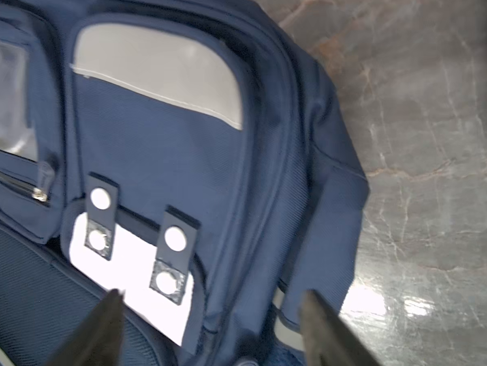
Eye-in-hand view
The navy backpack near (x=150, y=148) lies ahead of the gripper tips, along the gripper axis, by 7.7 cm.
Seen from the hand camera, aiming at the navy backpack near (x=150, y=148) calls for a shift up.
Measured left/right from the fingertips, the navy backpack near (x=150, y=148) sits 3.2 cm left.
